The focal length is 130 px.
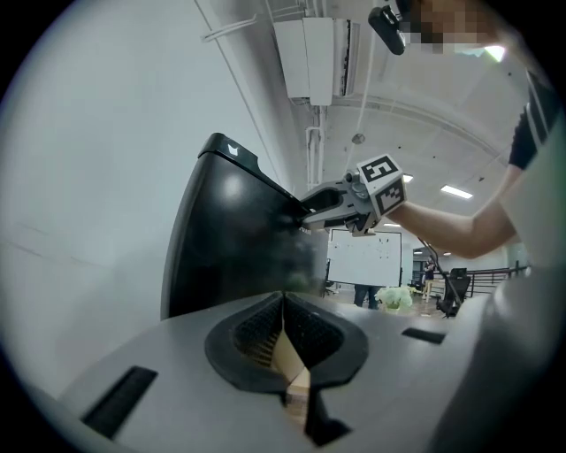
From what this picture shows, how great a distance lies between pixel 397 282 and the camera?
166.6 cm

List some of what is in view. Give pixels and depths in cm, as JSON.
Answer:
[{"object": "door", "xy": [231, 240], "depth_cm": 13.7}]

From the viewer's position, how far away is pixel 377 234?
1992mm

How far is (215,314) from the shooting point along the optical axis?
2.53 inches

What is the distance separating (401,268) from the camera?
1710mm

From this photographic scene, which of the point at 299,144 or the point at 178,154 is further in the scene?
the point at 299,144

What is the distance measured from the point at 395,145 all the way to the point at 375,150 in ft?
1.645

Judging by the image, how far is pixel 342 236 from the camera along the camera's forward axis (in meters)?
2.231

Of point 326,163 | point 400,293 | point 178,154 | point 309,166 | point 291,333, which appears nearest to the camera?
point 291,333

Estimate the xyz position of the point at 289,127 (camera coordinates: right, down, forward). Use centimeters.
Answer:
(12.9, -175.6, 207.2)

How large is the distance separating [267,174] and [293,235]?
1.346 m

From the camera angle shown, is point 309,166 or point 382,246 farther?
point 309,166

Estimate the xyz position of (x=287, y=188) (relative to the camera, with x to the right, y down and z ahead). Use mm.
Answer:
(105, -713, 2508)

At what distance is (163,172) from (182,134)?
189 millimetres

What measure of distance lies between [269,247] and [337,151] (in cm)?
359.7

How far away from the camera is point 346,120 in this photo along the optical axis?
2065mm

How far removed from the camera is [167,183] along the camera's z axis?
40.9 centimetres

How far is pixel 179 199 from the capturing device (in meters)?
0.477
